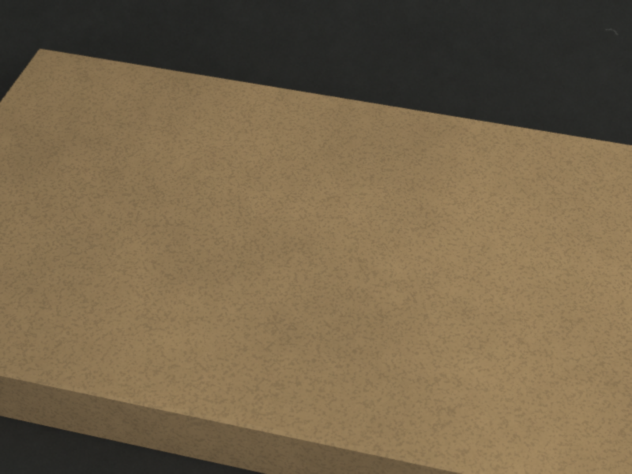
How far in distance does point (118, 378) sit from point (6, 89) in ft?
0.532

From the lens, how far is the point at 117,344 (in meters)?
0.286

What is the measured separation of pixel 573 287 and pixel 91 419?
0.138 m

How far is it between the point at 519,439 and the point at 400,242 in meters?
0.074

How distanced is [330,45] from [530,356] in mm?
180

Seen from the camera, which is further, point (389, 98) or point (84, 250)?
point (389, 98)

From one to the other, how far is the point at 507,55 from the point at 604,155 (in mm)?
88

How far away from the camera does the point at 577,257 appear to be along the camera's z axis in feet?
1.029

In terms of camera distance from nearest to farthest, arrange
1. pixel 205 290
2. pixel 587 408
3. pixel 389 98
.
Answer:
pixel 587 408
pixel 205 290
pixel 389 98

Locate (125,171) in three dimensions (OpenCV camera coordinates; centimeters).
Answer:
(-5.9, -2.0, 33.5)

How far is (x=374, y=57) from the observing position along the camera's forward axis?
16.44 inches

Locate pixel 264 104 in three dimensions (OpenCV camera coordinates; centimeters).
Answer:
(-1.7, -4.4, 36.2)

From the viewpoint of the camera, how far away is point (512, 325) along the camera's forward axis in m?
0.294

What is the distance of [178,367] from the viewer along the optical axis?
28.1cm

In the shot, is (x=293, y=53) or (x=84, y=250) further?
(x=293, y=53)

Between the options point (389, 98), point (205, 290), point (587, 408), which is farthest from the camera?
point (389, 98)

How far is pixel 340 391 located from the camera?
277mm

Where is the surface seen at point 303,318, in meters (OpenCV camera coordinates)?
(-0.003, 0.022, 0.294)

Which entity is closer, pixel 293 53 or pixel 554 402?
pixel 554 402

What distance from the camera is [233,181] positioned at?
1.095ft

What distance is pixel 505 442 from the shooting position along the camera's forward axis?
10.51 inches

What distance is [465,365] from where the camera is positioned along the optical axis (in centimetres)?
28.4

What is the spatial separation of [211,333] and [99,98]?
112 mm
